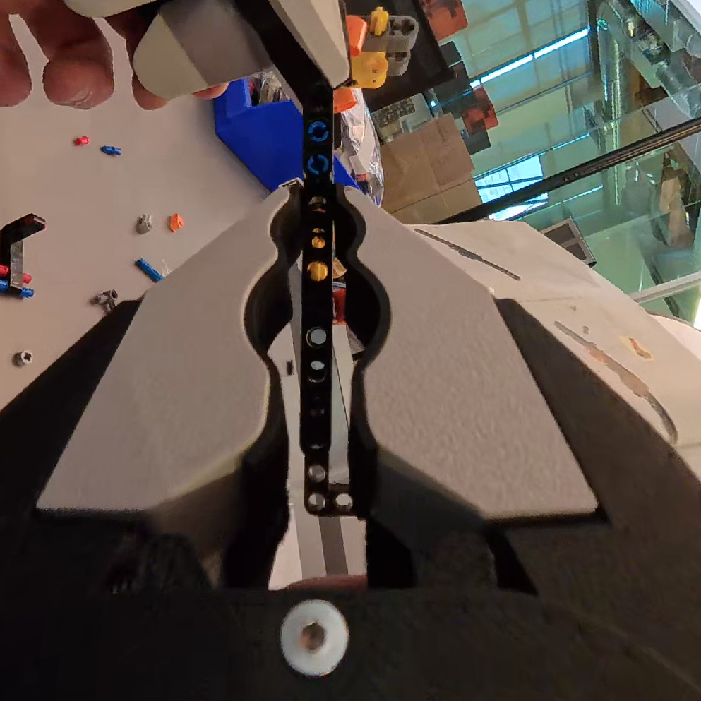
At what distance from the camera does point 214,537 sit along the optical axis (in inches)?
2.95

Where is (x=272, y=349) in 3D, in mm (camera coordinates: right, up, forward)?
(-78, 8, 559)

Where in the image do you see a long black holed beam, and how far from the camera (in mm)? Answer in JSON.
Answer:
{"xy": [318, 366], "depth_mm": 140}

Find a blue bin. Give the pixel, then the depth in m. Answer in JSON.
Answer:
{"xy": [259, 132], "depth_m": 0.586}

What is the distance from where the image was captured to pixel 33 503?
66 millimetres

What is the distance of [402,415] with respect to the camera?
0.256ft

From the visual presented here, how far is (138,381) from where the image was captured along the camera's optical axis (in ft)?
0.261

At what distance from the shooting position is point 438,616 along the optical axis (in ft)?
0.187

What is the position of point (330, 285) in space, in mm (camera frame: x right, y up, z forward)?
(-6, 17, 139)

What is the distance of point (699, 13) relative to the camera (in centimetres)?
306.2

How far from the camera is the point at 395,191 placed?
11.974 ft

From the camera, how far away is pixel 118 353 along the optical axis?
8.3 cm
